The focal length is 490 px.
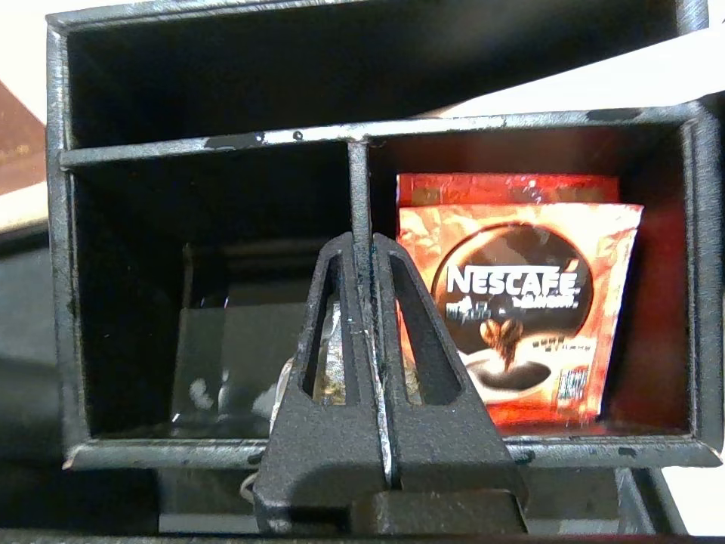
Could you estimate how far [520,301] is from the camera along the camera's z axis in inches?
5.35

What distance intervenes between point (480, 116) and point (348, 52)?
1.64 inches

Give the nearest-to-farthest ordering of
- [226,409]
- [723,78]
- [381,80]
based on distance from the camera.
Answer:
[723,78] → [381,80] → [226,409]

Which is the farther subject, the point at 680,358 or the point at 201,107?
the point at 201,107

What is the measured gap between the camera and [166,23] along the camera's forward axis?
12.2cm

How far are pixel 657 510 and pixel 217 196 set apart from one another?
17.9 cm

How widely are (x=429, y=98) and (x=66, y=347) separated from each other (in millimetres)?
128

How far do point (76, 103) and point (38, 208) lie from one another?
0.10 metres

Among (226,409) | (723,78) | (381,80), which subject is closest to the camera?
(723,78)

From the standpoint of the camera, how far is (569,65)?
0.14 m

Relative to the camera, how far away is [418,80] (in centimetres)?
14.6

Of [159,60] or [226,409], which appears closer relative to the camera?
[159,60]

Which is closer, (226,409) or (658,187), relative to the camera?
(658,187)

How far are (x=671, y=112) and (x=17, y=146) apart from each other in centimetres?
22.9

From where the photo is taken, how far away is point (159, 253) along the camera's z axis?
168 mm

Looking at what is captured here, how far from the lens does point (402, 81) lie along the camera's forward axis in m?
0.15

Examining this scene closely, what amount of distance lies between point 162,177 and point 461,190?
8.2 centimetres

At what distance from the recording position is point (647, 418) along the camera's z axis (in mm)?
130

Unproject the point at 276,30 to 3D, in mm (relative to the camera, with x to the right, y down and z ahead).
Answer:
(-23, -64, 128)

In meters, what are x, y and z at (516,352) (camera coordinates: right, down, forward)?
(0.042, 0.022, 0.137)

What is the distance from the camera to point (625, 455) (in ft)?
0.38

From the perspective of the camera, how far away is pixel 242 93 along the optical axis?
0.483 feet

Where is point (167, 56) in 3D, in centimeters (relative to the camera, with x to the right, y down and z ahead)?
(-5.4, -5.9, 13.1)
